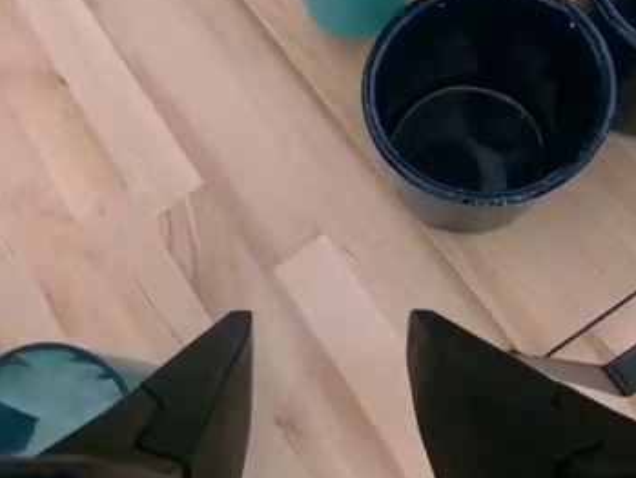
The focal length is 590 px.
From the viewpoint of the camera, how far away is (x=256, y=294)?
1.255 feet

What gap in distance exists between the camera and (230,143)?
406mm

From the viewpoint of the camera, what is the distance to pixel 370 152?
14.01 inches

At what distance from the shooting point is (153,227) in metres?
0.402

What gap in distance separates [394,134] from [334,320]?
120mm

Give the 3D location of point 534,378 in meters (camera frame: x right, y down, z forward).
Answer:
(0.028, 0.018, 0.079)

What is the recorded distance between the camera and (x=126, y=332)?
0.390m

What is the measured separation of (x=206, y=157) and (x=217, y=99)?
1.71 inches

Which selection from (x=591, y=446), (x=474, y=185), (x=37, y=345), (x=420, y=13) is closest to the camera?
(x=591, y=446)

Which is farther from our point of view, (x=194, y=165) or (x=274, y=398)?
(x=194, y=165)

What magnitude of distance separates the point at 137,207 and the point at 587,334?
0.292 metres

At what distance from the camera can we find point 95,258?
404 mm

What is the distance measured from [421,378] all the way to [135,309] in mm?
327

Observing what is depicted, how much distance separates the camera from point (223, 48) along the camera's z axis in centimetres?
42.0

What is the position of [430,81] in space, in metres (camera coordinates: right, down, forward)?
(0.061, -0.085, 0.321)

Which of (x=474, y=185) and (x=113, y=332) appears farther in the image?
(x=113, y=332)

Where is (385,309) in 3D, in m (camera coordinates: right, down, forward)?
(0.041, 0.043, 0.368)

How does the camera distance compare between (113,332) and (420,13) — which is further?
(113,332)

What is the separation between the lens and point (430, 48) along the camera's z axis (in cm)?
29.2

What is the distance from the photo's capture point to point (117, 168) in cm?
41.6

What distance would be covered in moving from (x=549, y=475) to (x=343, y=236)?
0.319 metres

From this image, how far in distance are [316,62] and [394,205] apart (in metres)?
0.102

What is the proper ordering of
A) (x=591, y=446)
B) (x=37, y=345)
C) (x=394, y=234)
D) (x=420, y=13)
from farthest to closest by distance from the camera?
(x=394, y=234), (x=420, y=13), (x=37, y=345), (x=591, y=446)
